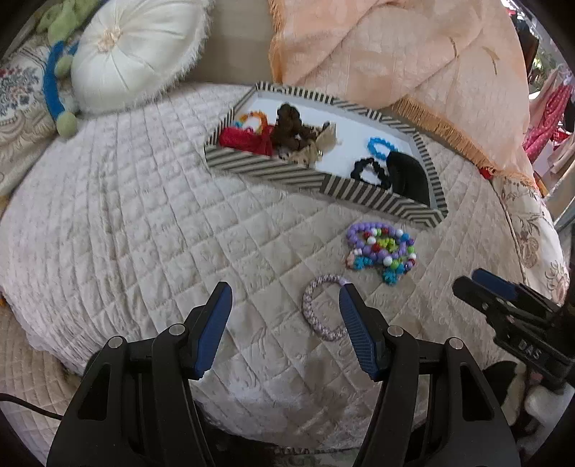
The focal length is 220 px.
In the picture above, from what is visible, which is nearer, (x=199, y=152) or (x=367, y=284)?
(x=367, y=284)

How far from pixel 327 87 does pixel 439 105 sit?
267 mm

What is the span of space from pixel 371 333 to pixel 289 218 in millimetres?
177

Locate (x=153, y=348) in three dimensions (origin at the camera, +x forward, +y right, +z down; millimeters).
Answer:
(61, -46, 40)

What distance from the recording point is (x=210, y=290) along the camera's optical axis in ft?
0.606

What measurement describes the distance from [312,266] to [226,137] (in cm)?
18.8

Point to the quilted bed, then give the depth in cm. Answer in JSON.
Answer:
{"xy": [143, 215], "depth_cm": 21.4}

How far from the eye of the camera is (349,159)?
0.309 m

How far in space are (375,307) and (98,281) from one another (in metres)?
0.288

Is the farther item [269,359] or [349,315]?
[269,359]

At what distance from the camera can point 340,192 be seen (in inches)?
10.06

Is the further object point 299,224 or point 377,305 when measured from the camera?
point 299,224

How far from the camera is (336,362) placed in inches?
6.62

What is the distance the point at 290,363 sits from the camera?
0.538 ft

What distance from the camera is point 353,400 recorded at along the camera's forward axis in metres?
0.152

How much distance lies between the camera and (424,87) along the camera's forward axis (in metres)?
0.328

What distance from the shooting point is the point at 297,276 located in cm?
20.5

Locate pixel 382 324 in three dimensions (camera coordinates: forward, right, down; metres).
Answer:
(0.079, 0.040, 0.036)
